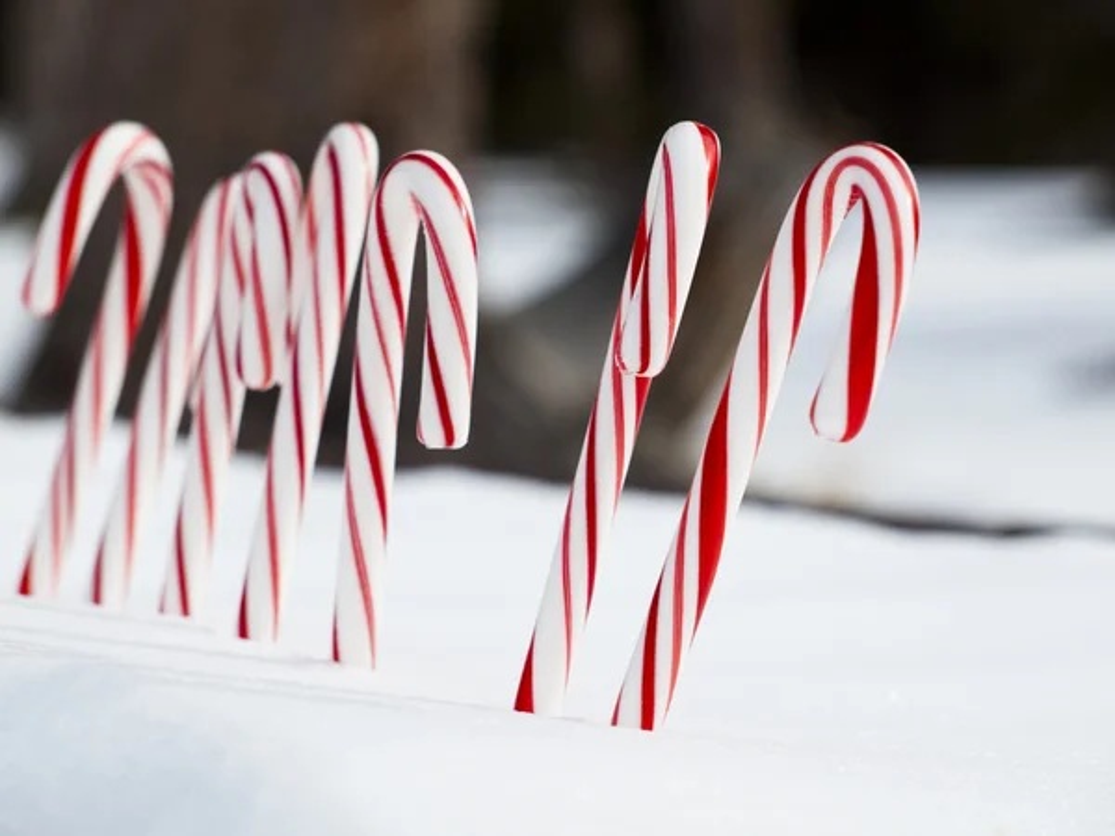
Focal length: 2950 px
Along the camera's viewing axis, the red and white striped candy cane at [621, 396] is 64 cm out.
